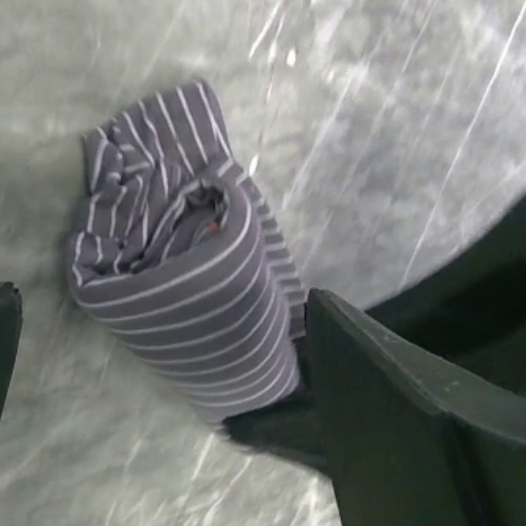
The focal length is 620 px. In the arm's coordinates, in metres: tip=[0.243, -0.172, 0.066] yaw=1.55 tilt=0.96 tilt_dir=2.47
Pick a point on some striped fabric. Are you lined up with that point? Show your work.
Striped fabric: at (154, 167)
Spot straight below the gripper: (118, 284)
Gap right in the image ≈ 0.031 m
Gap up in the image ≈ 0.029 m
Image right, in the arm's axes = (cos(yaw), sin(yaw)) = (cos(1.55), sin(1.55)) = (0.021, 1.000)
Image up, in the arm's axes = (-sin(yaw), cos(yaw)) = (-1.000, 0.021)
Move = gap right × image right + gap up × image up = 0.031 × (0.021, 1.000) + 0.029 × (-1.000, 0.021) = (-0.028, 0.032) m
Target = tip + move = (0.243, -0.172) + (-0.028, 0.032) = (0.215, -0.140) m
Distance to move = √((-0.028)² + 0.032²) = 0.043 m
Lined up (within 0.02 m)? 0.043 ≥ 0.02, so no
